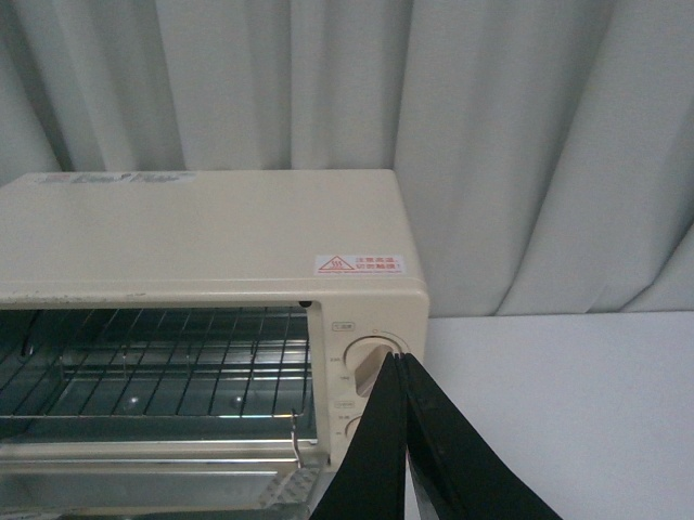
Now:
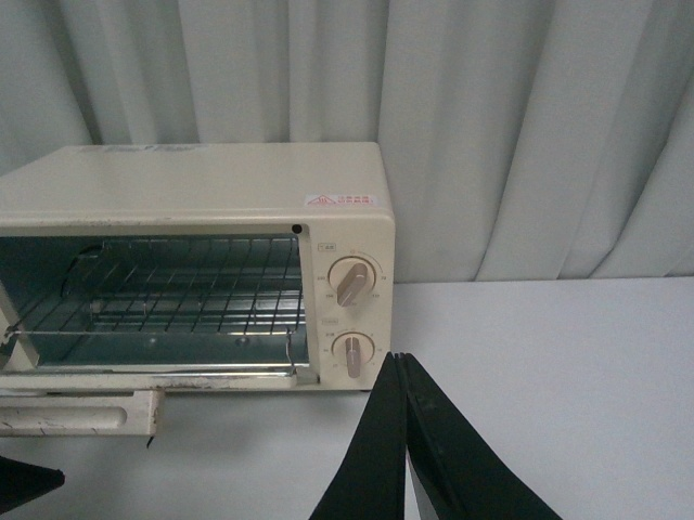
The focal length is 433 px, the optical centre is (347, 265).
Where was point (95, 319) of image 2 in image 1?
[68, 374]
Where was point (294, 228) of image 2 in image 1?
[302, 302]
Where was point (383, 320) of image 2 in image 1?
hidden
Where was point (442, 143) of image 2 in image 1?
[469, 170]
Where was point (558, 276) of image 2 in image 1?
[588, 310]
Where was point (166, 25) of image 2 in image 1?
[143, 33]
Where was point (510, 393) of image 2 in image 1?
[547, 465]
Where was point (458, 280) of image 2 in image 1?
[477, 314]
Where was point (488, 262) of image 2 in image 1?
[512, 297]
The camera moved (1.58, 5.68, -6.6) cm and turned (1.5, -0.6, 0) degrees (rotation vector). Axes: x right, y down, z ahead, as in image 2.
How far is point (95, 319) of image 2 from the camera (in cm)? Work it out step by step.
Match in image 1: (68, 374)
Lens distortion: small
With the camera's turn undone = (68, 374) rotated by (-1.5, 0.6, 0) degrees = (72, 385)
Parallax in y = 385 - 319 = 66 px
Pixels from centre = 385 - 265 = 120 px
Depth = (focal length * move down - pixels from centre * move ahead) / parallax = (433 * 5.68 - 120 * (-6.6)) / 66 = (2459.44 - (-792)) / 66 = 3251.44 / 66 = 49.3 cm
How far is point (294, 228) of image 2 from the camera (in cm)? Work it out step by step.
Match in image 1: (302, 302)
Lens distortion: small
With the camera's turn undone = (302, 302) rotated by (-1.5, 0.6, 0) degrees = (306, 313)
Parallax in y = 313 - 228 = 85 px
Pixels from centre = 313 - 265 = 48 px
Depth = (focal length * move down - pixels from centre * move ahead) / parallax = (433 * 5.68 - 48 * (-6.6)) / 85 = (2459.44 - (-316.8)) / 85 = 2776.24 / 85 = 32.7 cm
